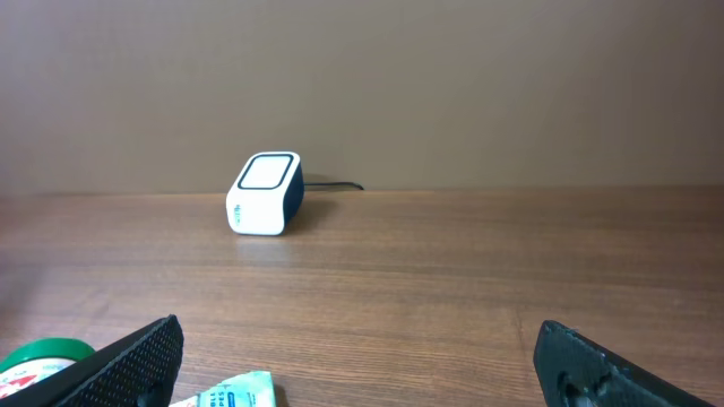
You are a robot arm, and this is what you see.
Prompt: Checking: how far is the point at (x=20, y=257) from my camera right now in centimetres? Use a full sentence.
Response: Relative to the camera, the point at (x=20, y=257) sits at a depth of 54.3 cm.

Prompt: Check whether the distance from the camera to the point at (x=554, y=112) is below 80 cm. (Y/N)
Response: Y

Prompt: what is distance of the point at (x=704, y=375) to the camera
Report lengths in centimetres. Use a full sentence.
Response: The camera is separated from the point at (x=704, y=375) by 27.2 cm.

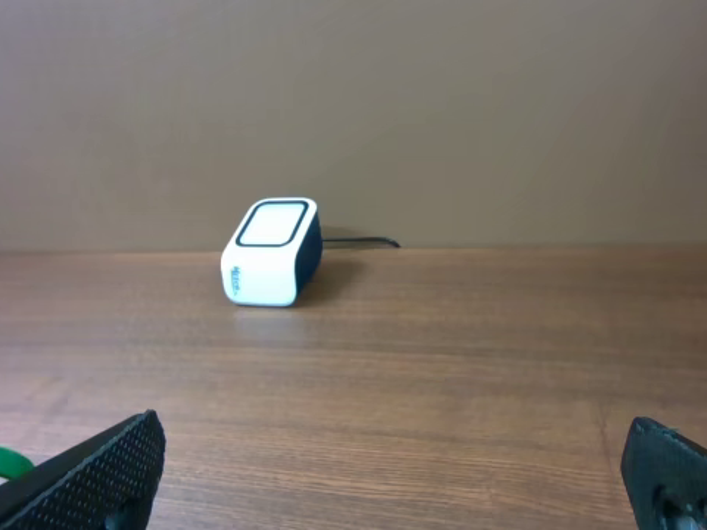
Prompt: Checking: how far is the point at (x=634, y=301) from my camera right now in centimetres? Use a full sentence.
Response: Relative to the camera, the point at (x=634, y=301) sits at a depth of 44.9 cm.

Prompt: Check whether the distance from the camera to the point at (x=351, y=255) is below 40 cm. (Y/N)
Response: N

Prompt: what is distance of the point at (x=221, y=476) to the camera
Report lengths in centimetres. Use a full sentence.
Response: The camera is separated from the point at (x=221, y=476) by 33.2 cm.

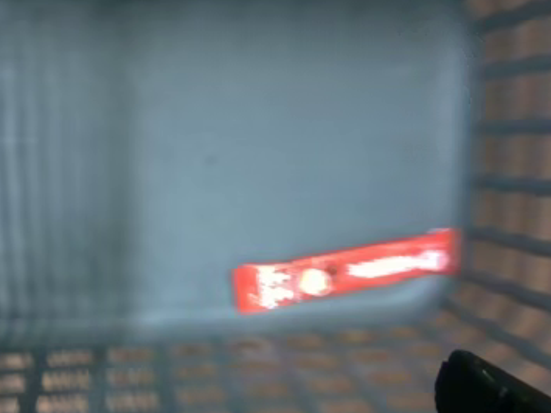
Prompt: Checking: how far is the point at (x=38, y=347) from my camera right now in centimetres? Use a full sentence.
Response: Relative to the camera, the point at (x=38, y=347) sits at a depth of 30.0 cm.

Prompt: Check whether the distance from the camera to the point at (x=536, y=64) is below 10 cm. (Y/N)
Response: N

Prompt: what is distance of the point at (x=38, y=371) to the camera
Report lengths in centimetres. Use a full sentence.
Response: The camera is separated from the point at (x=38, y=371) by 28.0 cm.

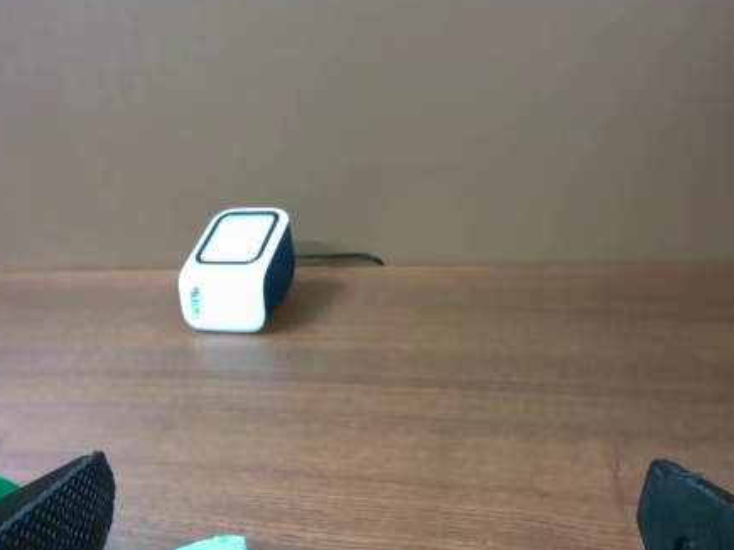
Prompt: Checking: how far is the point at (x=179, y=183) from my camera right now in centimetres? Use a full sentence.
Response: Relative to the camera, the point at (x=179, y=183) sits at a depth of 64.9 cm.

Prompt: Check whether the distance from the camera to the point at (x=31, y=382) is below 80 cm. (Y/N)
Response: Y

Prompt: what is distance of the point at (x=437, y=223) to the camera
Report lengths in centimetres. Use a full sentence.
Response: The camera is separated from the point at (x=437, y=223) by 61.4 cm.

